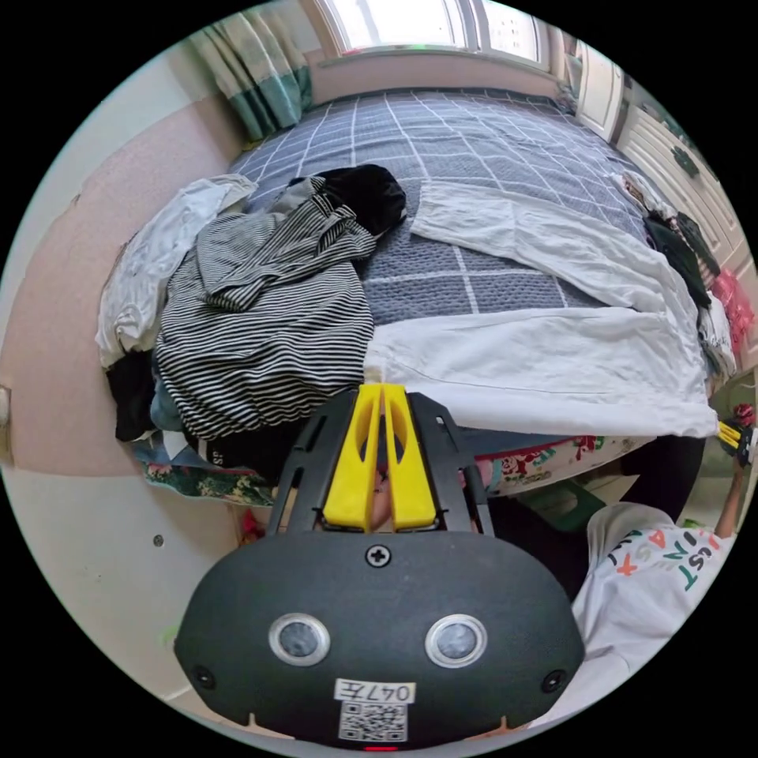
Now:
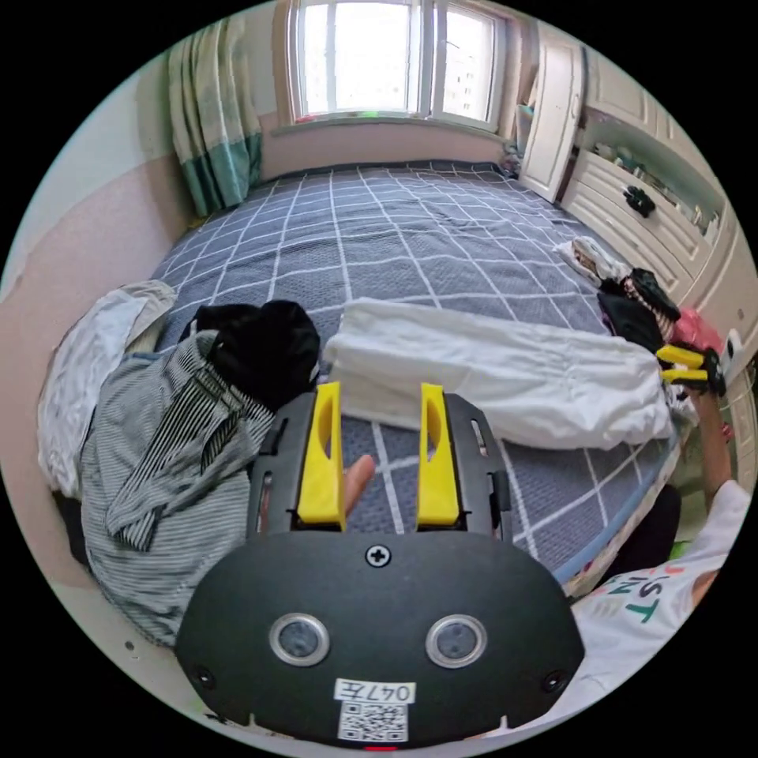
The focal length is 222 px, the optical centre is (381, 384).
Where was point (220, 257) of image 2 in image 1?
[292, 159]
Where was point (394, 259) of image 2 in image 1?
[460, 154]
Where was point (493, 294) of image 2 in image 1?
[548, 189]
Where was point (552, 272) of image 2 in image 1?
[602, 190]
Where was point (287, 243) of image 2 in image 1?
[359, 143]
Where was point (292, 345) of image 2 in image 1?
[387, 190]
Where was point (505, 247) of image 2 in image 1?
[559, 162]
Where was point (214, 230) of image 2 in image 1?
[276, 144]
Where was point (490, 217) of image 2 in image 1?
[546, 140]
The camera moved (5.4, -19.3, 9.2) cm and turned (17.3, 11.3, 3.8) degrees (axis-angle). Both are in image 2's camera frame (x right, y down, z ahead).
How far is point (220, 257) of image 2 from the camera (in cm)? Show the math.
Same point in image 1: (292, 159)
Lens distortion: too large to triangulate
Estimated depth ≈ 56.9 cm
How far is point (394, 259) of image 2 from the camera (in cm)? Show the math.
Same point in image 1: (460, 154)
Lens distortion: too large to triangulate
Estimated depth ≈ 51.6 cm
